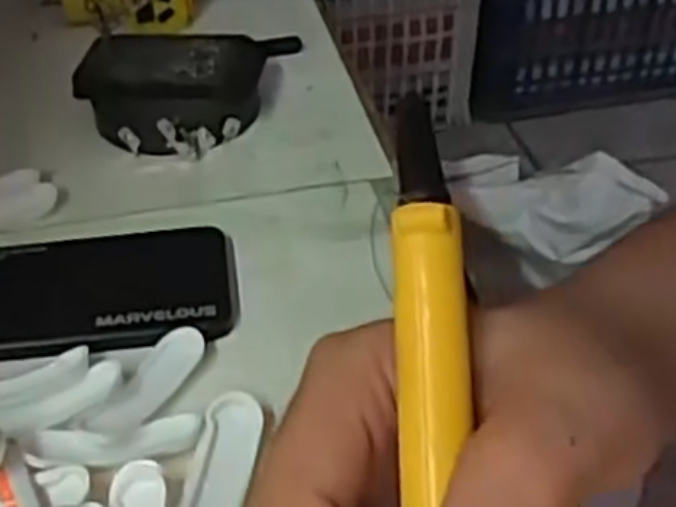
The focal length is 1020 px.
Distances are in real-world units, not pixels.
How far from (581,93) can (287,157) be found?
1.293m

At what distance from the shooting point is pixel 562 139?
5.894ft

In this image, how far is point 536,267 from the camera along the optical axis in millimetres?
843

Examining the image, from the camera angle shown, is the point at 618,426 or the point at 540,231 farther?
the point at 540,231

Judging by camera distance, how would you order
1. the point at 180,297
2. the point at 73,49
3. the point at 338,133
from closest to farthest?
1. the point at 180,297
2. the point at 338,133
3. the point at 73,49

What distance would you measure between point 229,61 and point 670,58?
136.7 cm

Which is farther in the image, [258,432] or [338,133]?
[338,133]

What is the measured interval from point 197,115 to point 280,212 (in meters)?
0.082

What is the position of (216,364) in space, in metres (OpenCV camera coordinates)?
(-0.052, 0.047, 0.437)

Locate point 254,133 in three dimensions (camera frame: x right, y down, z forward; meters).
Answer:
(-0.048, -0.068, 0.580)

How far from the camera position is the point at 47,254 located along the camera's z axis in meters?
0.489

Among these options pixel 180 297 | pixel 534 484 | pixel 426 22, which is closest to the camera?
pixel 534 484

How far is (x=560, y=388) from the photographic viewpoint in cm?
22.1

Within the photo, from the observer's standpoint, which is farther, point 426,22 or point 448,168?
point 426,22

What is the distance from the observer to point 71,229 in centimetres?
50.8

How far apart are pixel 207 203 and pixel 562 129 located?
1348mm

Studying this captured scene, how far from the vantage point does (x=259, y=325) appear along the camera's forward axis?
45.7cm

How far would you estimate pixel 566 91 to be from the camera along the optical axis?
5.727 ft

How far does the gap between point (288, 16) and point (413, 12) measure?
3.129 ft

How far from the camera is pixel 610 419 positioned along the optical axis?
0.216 meters

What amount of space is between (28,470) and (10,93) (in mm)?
342

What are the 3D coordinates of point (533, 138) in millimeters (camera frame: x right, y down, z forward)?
(330, -197, 1781)

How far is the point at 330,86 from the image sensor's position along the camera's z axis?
61.5 cm
